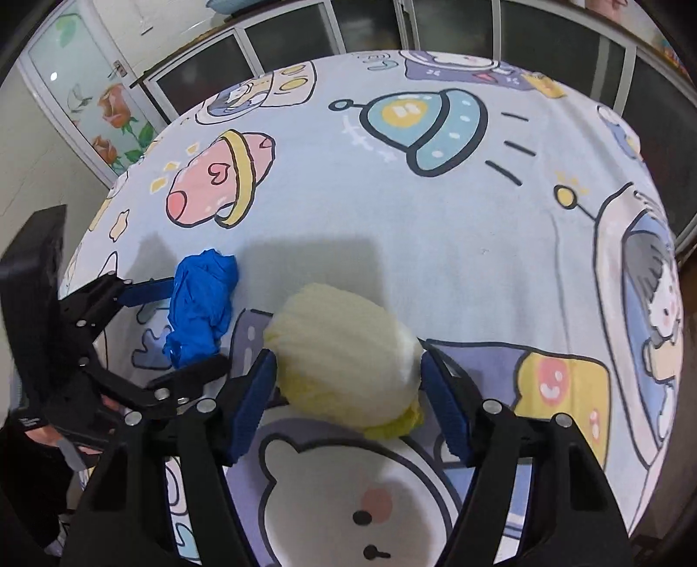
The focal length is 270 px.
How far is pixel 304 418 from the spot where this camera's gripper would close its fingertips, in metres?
0.04

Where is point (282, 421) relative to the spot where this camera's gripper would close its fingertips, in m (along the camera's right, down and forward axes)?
(-0.038, 0.041, 0.003)

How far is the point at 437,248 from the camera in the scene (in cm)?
15.5

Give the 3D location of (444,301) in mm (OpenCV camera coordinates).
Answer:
(53, 10, 141)

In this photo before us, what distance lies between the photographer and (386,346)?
0.374 ft

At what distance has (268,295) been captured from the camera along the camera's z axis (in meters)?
0.17

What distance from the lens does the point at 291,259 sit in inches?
6.91

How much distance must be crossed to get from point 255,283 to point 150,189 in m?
0.28

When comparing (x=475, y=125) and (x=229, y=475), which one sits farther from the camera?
(x=475, y=125)

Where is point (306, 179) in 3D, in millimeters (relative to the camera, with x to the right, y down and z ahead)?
(-34, -86, 208)

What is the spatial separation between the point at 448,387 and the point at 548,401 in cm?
7.4

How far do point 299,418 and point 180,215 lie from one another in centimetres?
23.2

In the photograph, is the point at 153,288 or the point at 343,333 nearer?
the point at 343,333

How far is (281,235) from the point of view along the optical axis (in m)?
0.19

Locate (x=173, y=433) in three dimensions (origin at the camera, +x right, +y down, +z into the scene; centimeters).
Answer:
(-5.7, 4.9, 6.3)

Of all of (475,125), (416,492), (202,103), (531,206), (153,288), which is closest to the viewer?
(416,492)

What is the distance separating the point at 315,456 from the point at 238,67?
150.3cm

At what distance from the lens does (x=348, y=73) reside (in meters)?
0.30

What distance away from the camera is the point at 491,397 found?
0.368 feet

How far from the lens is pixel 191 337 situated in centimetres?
14.4

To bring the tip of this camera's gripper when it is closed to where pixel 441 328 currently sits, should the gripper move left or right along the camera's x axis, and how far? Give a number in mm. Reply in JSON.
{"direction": "right", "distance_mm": 48}

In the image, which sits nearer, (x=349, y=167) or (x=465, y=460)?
(x=465, y=460)

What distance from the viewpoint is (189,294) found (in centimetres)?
15.3

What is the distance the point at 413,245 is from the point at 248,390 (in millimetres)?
123

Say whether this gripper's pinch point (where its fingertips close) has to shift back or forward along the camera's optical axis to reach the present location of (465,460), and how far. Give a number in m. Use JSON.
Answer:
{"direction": "back", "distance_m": 0.067}

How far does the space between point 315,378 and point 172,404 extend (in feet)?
0.26

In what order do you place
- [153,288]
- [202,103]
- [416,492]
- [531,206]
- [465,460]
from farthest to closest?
[202,103]
[153,288]
[531,206]
[416,492]
[465,460]
